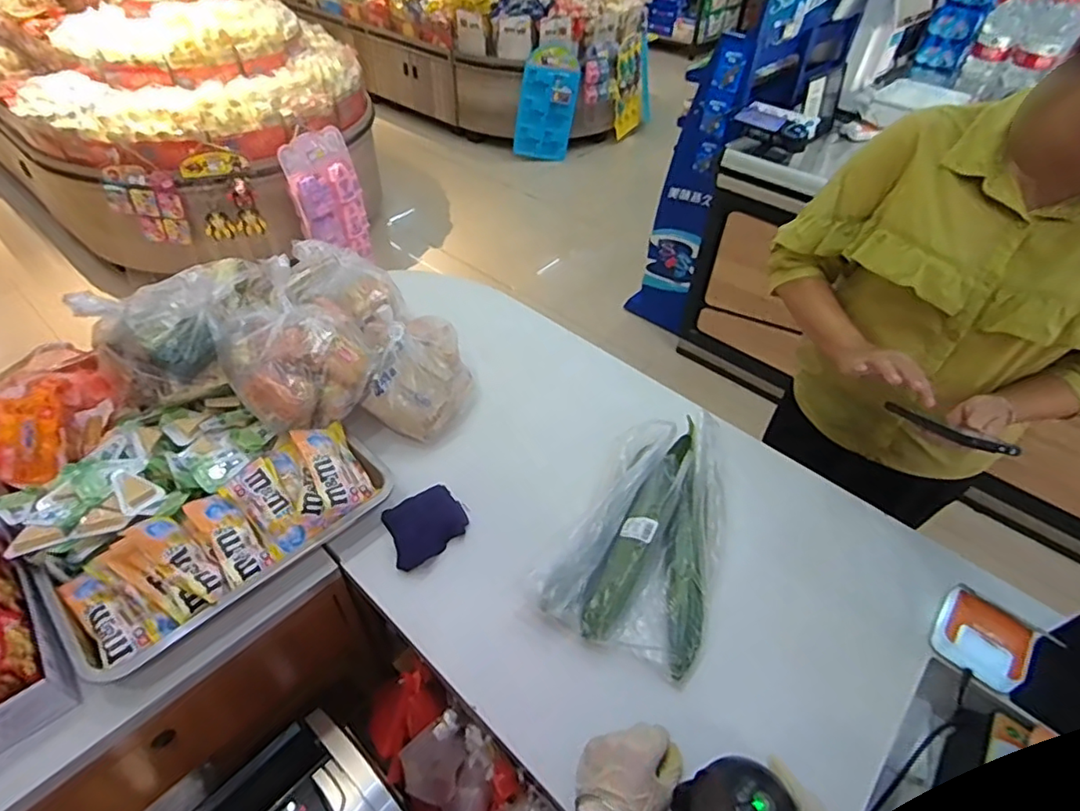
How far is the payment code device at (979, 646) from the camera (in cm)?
70.5
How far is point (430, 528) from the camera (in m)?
0.78
